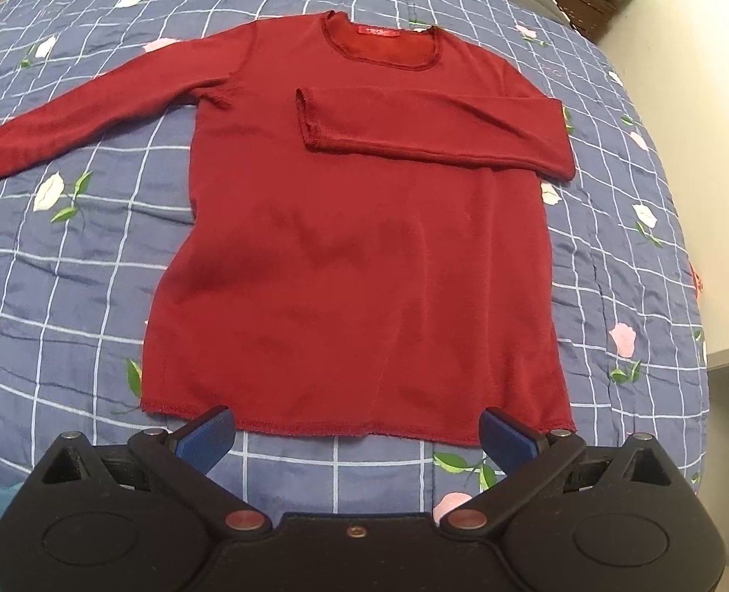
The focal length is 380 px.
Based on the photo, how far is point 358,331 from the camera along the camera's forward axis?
11.83 inches

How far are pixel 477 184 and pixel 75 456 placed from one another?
40.3cm

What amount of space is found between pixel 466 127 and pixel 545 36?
45.3cm

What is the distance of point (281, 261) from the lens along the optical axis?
0.309 metres

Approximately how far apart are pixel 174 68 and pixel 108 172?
0.526 feet

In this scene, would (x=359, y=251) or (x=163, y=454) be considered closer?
(x=163, y=454)

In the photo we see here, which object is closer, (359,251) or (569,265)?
(359,251)

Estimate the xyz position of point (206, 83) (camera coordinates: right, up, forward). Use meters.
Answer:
(-0.176, 0.244, 0.355)

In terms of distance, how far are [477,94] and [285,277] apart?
35.8cm

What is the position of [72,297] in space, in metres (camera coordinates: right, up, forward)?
(-0.265, 0.004, 0.270)

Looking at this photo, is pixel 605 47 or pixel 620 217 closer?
pixel 620 217

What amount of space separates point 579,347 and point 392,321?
0.730ft

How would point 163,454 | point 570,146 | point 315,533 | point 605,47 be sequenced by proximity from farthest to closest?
point 605,47
point 570,146
point 163,454
point 315,533

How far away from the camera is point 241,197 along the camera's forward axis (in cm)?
31.3

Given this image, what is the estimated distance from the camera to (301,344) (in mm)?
293

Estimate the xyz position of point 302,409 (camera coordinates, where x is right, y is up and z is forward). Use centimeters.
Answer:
(-4.6, -8.5, 27.5)

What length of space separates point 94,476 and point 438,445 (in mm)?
281

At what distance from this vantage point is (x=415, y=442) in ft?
0.966

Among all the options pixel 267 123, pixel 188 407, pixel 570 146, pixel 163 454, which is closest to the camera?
pixel 163 454

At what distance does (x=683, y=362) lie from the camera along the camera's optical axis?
394 mm

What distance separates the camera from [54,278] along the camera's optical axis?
0.888 feet

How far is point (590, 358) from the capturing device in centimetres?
36.2

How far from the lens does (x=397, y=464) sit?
285mm
